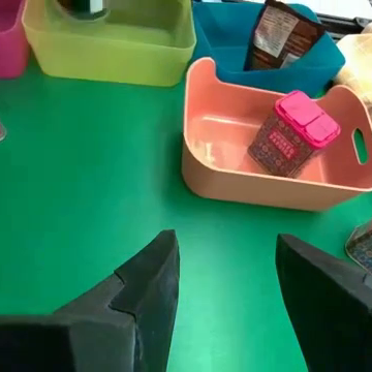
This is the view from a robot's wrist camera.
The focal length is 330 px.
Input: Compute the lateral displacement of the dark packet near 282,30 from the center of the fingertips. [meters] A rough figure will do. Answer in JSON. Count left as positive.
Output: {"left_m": -0.09}
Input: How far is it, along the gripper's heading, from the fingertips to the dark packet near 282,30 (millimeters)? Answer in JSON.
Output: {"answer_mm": 359}
